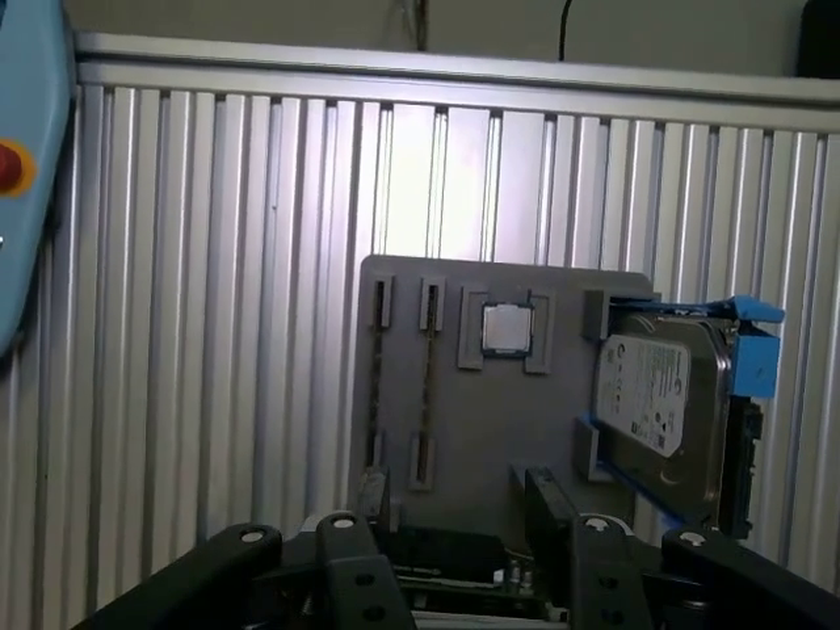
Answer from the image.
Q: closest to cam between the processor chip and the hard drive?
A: That's the hard drive.
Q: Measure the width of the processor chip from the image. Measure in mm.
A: 33 mm, roughly.
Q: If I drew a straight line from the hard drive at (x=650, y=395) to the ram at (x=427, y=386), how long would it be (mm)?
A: Close to 147 mm.
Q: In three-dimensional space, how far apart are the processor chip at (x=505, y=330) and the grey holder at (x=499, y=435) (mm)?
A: I'd say 77 mm.
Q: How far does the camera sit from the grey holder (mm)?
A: 371 mm or so.
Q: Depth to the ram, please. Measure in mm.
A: The depth is 368 mm.
